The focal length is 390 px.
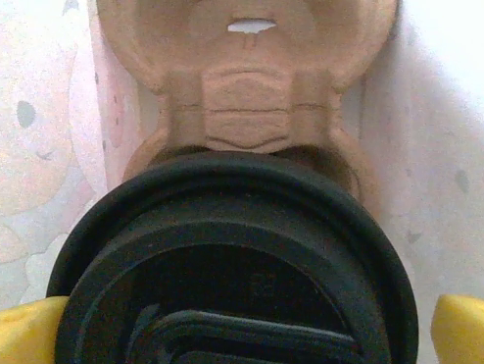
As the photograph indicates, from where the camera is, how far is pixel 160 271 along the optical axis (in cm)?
8.6

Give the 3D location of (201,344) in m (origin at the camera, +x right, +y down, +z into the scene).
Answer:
(-0.009, 0.035, 0.086)

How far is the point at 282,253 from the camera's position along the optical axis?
0.079 m

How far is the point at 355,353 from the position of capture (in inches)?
3.18

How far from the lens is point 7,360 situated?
0.232ft

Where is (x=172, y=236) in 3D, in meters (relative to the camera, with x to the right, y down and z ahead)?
(-0.014, 0.011, 0.079)

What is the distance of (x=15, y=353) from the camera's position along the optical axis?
0.073m

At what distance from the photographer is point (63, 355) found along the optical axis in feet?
0.283

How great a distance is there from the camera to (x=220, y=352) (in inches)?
3.34

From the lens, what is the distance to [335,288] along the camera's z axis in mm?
79

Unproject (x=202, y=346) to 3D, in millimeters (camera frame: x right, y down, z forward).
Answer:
(-9, 36, 86)

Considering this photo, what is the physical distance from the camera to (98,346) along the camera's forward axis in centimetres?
8.8

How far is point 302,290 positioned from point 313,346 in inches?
0.45
